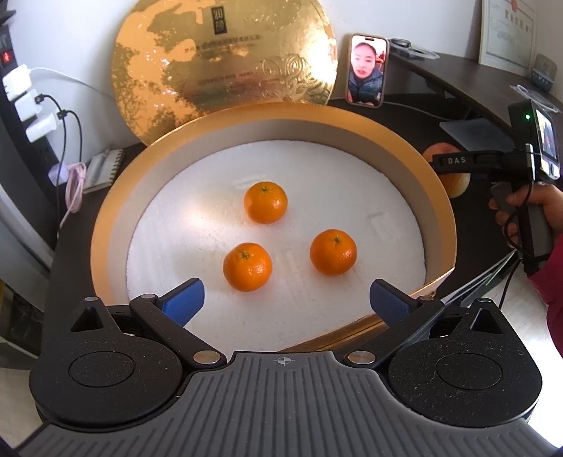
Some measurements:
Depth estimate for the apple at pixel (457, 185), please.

Approx. 30.4 centimetres

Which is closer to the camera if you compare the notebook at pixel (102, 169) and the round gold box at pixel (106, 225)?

The round gold box

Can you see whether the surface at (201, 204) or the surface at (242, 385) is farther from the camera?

The surface at (201, 204)

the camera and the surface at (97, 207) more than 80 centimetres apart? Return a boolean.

False

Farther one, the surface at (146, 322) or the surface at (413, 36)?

The surface at (413, 36)

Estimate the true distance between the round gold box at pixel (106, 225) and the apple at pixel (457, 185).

Approx. 43.8 centimetres

